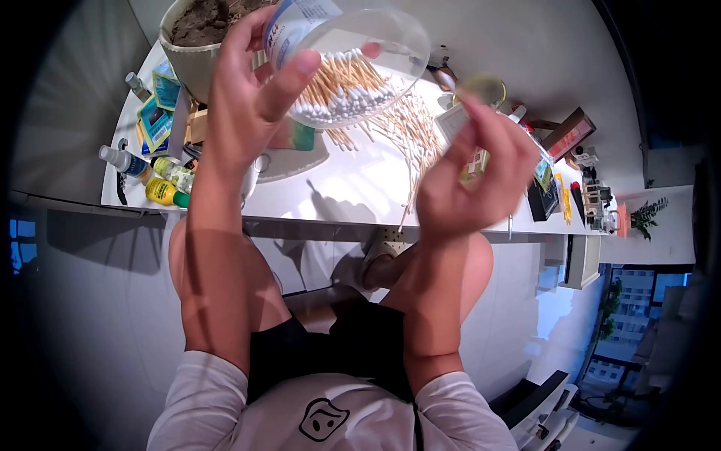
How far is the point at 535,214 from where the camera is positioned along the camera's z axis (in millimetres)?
475

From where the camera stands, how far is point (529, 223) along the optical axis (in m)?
0.493

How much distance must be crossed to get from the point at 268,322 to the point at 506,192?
0.989 ft

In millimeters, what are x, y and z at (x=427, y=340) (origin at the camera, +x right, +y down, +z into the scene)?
(81, 148, 242)

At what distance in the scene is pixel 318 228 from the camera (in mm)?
1102

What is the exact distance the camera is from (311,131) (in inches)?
12.72

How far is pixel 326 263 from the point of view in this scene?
69.3cm

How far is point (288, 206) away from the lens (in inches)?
12.41

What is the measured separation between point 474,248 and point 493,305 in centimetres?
86.7

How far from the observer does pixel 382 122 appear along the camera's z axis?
363mm

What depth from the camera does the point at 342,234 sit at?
112.4 cm

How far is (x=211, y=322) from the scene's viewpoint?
16.7 centimetres

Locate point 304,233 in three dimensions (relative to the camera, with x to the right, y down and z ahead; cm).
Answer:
(-26.7, 7.9, 109.1)

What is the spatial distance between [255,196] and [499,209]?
11.65 inches

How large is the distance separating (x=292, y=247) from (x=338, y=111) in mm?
543

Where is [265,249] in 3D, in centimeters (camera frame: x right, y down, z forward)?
(-27.4, 9.5, 62.5)
